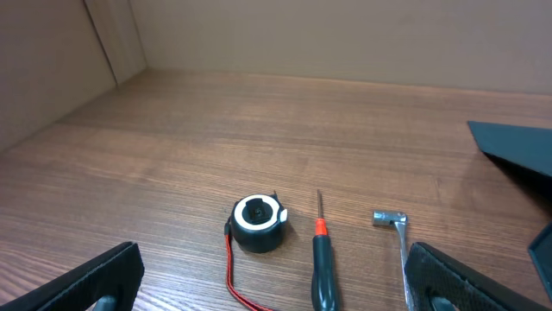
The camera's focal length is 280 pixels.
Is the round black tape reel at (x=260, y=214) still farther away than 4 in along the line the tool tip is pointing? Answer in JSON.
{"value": true}

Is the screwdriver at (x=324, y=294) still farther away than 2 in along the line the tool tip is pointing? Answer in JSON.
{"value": true}

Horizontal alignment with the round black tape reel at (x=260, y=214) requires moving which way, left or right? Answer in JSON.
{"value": "left"}

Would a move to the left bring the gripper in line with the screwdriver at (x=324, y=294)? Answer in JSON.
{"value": false}

